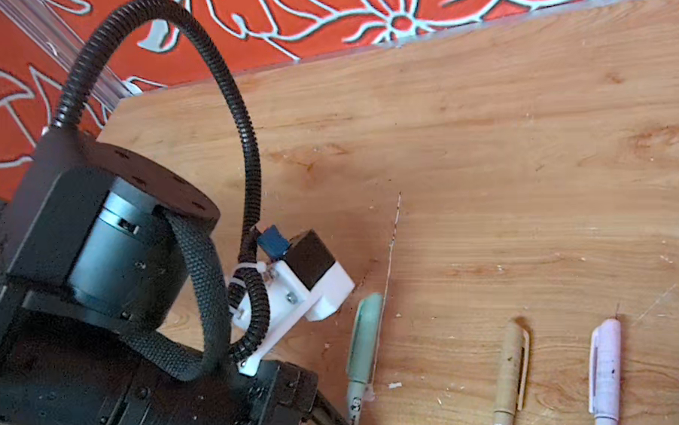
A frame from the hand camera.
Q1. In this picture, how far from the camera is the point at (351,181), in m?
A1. 0.493 meters.

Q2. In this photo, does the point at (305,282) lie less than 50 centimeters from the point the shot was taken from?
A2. Yes.

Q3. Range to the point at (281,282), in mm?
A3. 304 millimeters.

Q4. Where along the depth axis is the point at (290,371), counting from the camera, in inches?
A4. 10.6 inches.

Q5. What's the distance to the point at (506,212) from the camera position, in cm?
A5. 38.3 centimeters.

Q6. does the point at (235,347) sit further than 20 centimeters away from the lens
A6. Yes.

